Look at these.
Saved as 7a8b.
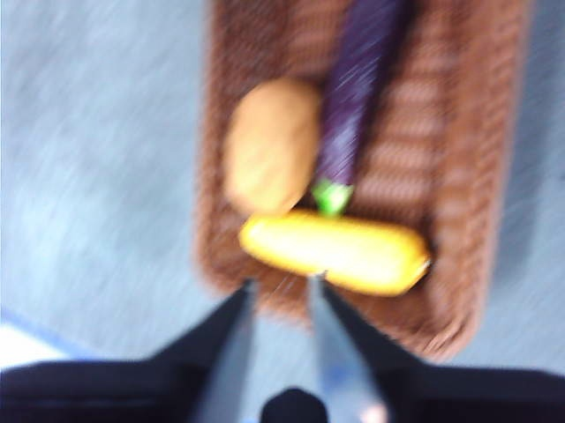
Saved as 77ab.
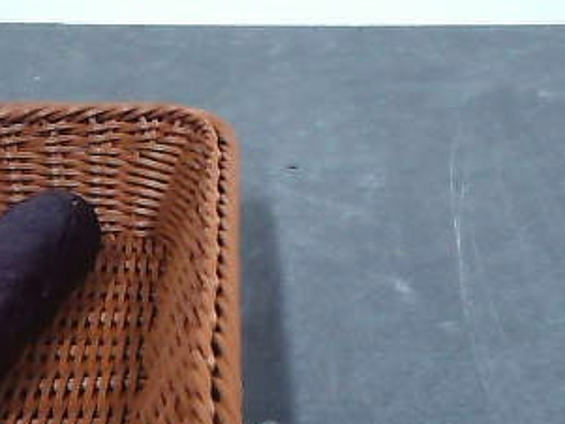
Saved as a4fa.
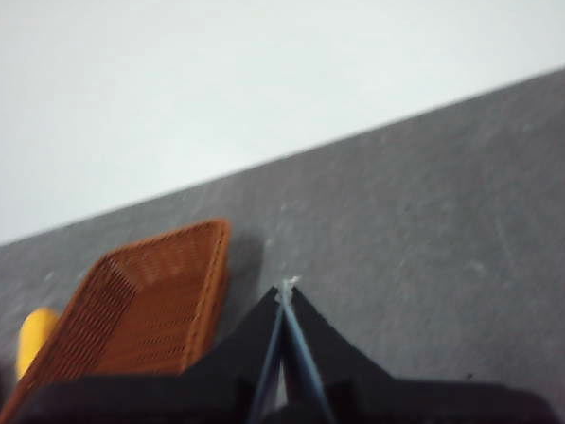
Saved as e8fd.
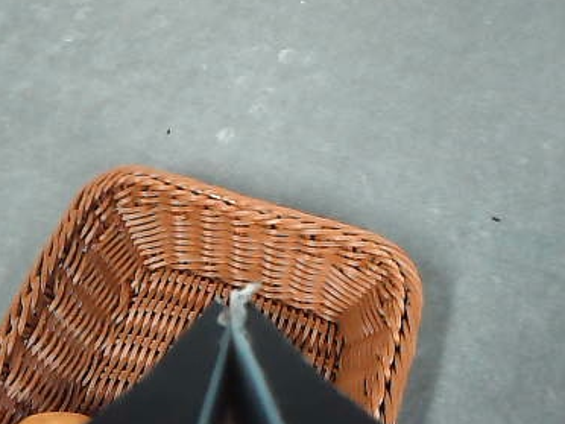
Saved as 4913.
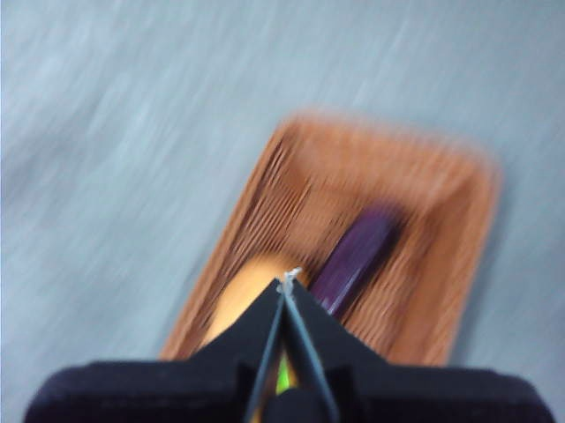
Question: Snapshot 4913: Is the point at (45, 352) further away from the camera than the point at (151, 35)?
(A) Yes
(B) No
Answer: B

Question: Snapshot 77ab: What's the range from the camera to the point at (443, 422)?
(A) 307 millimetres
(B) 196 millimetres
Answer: A

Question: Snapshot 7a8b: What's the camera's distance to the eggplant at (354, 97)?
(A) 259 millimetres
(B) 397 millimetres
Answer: A

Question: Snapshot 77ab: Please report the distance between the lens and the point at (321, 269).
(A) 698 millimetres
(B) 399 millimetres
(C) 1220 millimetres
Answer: B

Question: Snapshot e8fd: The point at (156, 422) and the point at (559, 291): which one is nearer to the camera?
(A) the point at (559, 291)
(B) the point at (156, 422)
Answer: B

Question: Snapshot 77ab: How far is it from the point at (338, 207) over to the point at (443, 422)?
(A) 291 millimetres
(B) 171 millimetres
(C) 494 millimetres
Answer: B

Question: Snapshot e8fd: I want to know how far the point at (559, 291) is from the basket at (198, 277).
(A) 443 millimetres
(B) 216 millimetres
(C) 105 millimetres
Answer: B

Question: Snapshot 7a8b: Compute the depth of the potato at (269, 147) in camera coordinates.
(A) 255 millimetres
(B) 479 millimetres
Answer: A

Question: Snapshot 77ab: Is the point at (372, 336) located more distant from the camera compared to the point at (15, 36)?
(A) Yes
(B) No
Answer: B

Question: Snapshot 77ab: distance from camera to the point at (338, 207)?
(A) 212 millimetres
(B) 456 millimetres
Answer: B

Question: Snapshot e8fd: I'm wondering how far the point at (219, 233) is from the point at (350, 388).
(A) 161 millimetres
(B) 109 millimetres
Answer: B

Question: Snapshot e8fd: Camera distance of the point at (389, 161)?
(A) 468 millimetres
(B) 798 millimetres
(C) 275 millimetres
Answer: A

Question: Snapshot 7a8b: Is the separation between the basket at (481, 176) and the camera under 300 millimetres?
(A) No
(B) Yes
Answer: B

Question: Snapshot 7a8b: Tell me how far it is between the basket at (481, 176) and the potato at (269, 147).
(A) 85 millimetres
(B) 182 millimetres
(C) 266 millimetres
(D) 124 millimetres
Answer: D

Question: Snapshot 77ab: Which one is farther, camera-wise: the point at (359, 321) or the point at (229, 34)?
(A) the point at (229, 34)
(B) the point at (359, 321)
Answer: A

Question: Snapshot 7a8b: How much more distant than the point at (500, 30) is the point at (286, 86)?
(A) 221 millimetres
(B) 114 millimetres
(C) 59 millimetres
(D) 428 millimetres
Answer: C

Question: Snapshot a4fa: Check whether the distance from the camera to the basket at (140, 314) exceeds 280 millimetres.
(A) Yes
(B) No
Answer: A

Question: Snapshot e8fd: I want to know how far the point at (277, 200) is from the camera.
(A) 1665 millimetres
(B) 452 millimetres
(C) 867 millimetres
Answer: B

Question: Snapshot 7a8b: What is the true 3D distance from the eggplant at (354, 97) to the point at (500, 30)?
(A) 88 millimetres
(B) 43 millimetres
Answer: A

